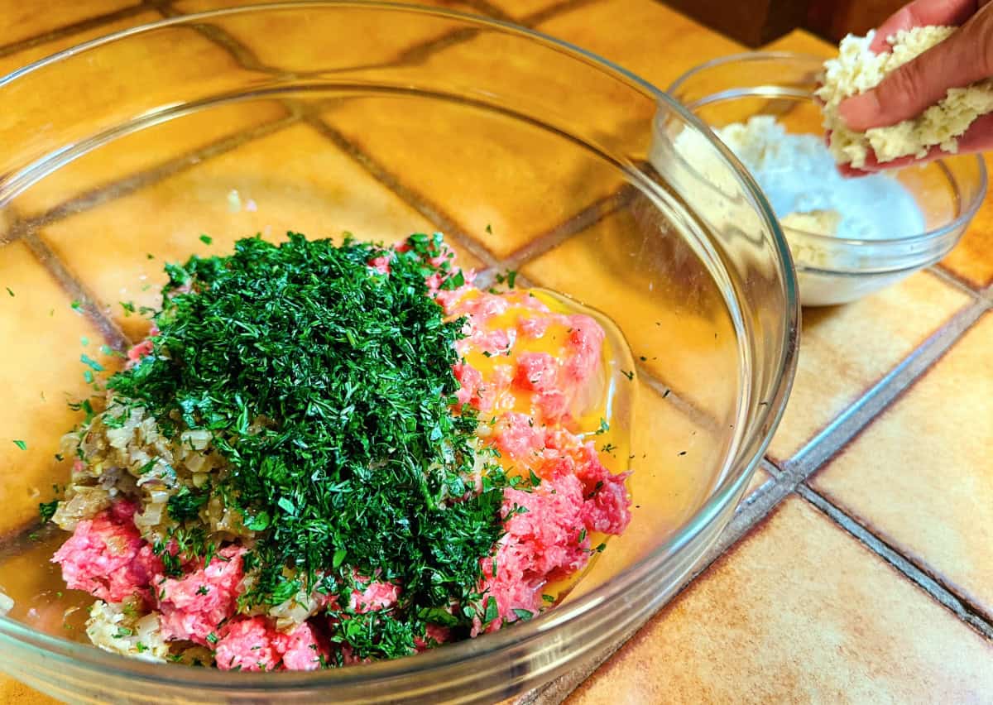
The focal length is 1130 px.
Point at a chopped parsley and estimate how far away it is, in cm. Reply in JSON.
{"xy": [328, 427], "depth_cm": 33.2}
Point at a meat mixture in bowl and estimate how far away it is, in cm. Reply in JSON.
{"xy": [339, 460], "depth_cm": 32.8}
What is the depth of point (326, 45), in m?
0.446
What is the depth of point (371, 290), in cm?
37.2
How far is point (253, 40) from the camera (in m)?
0.431
